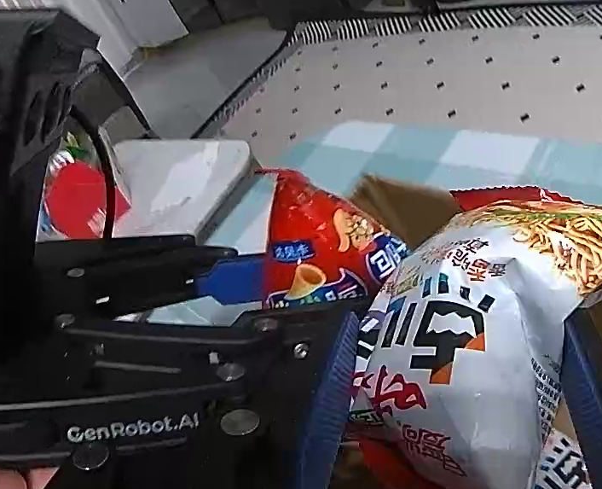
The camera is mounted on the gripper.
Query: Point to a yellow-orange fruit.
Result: I don't see any yellow-orange fruit in this image.
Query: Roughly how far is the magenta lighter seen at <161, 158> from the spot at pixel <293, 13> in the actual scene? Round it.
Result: This photo doesn't show any magenta lighter.
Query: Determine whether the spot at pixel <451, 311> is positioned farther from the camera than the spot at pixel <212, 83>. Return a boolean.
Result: False
